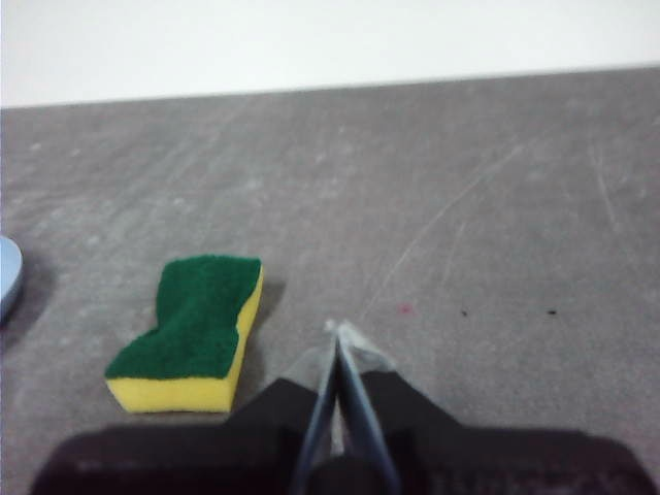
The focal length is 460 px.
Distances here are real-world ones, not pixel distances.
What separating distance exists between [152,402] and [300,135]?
1.339ft

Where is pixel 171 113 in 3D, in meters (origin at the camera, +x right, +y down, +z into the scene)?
(-0.254, -0.202, 0.711)

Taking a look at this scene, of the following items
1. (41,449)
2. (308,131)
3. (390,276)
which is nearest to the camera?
(41,449)

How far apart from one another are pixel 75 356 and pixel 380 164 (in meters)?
0.328

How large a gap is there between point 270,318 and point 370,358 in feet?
0.705

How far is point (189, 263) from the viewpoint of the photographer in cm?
31.2

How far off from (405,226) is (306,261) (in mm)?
90

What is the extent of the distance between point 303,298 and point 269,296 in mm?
26

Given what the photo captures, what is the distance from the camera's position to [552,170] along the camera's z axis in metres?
0.442

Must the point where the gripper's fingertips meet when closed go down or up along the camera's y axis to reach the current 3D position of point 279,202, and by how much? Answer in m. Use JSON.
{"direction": "up", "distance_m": 0.068}

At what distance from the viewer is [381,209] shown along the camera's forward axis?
16.39 inches

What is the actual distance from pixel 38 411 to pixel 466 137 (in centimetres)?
46.4

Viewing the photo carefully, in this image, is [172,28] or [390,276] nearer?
[390,276]

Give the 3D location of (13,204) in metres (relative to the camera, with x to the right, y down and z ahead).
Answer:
(-0.347, -0.044, 0.500)

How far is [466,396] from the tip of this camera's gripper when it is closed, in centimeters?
14.4

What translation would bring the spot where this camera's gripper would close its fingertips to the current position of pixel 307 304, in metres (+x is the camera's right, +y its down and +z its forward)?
(-0.021, 0.015, 0.188)

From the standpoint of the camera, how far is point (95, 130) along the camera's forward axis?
2.228 feet

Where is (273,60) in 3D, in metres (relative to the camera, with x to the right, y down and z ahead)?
(-0.101, -0.291, 0.730)

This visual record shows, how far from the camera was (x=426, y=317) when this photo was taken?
0.299 meters

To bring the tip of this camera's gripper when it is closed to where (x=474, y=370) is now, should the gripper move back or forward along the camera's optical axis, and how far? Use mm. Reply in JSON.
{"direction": "forward", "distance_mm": 128}

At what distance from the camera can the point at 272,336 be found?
0.982 ft

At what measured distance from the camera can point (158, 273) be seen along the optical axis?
1.213ft

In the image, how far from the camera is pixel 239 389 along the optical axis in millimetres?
268

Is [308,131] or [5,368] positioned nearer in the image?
[5,368]

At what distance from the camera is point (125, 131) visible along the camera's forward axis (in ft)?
2.171

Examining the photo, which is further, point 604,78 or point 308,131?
point 604,78

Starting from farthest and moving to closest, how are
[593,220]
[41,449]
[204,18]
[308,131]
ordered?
[204,18], [308,131], [593,220], [41,449]
